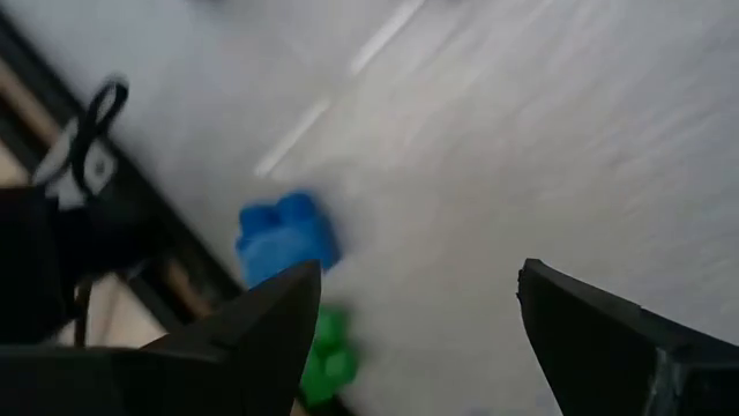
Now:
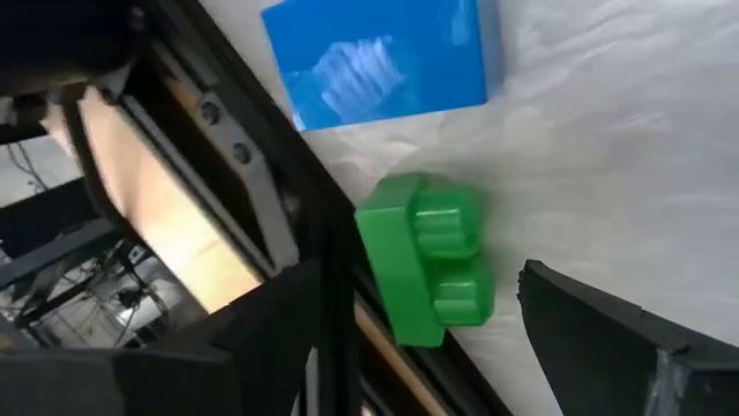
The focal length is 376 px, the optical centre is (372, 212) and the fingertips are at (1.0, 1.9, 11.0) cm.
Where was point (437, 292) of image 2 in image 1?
[325, 367]
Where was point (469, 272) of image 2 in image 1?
[340, 353]
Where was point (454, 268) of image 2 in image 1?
[332, 351]
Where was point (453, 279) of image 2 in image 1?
[332, 358]
